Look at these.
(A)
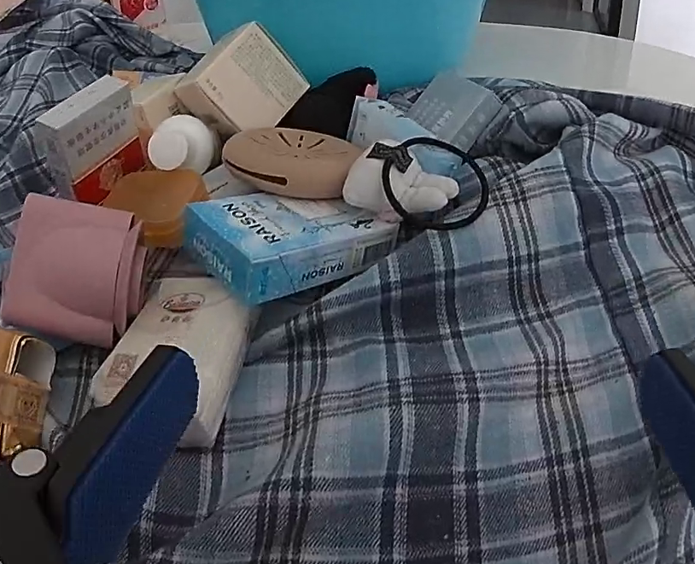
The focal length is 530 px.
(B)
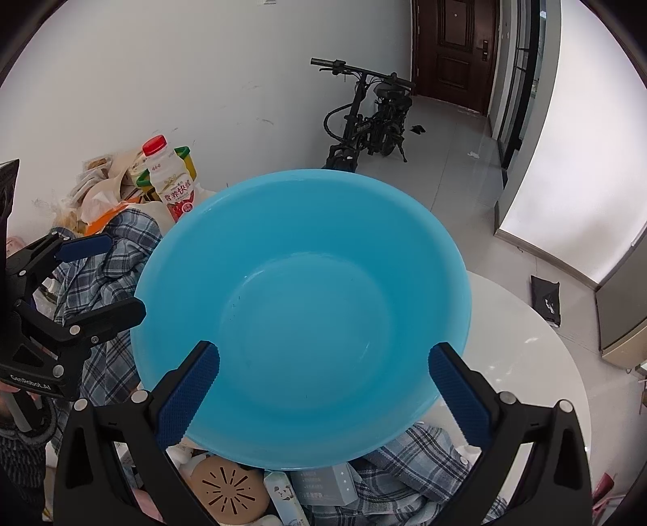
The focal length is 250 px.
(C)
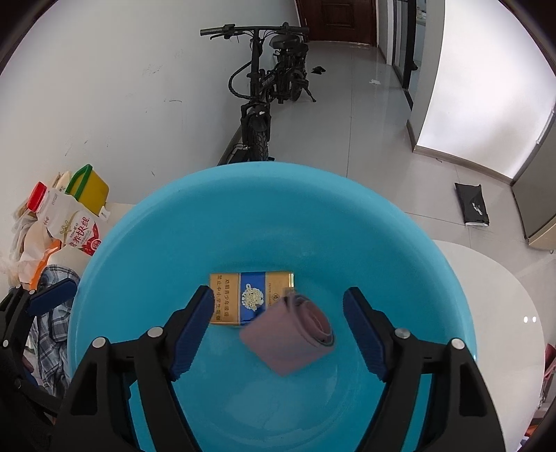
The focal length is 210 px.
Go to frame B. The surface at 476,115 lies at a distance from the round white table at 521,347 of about 377.1 cm.
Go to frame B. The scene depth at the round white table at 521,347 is 24.3 cm.
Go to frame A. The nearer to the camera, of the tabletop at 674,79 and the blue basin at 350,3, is the blue basin.
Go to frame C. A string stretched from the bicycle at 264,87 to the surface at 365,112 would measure 89.6 cm.
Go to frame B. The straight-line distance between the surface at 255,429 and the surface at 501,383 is 28.1 cm.
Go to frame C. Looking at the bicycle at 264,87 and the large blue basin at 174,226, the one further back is the bicycle.
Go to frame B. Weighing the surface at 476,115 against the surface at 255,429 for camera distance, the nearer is the surface at 255,429.
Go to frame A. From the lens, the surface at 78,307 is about 21.1 cm away.
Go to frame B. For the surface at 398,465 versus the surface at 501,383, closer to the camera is the surface at 398,465.
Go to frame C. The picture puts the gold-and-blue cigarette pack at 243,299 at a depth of 19.7 cm.
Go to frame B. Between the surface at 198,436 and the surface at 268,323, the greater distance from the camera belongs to the surface at 268,323.
